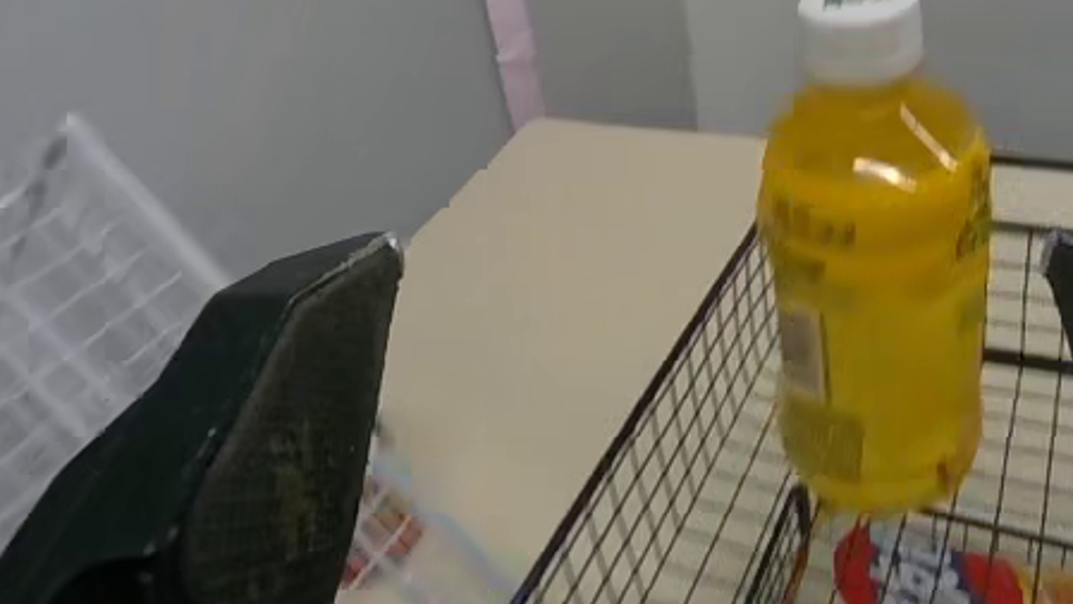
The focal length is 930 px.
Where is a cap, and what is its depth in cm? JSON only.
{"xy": [861, 25], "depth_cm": 21.6}
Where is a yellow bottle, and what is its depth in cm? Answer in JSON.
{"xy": [875, 163], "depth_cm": 22.3}
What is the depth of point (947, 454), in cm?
26.1
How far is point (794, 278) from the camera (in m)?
0.24
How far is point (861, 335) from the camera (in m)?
0.23
